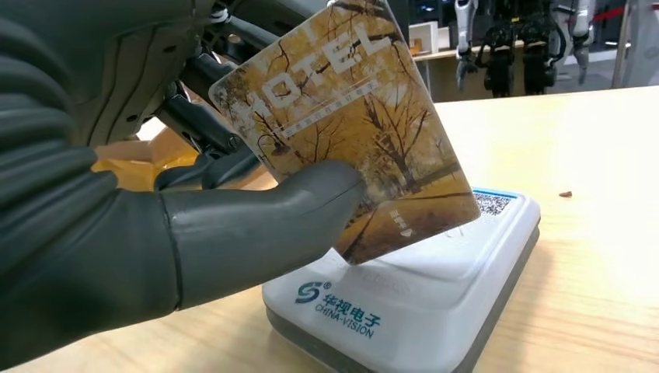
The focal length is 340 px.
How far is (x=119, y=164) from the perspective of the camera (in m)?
0.25

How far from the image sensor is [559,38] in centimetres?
165.6
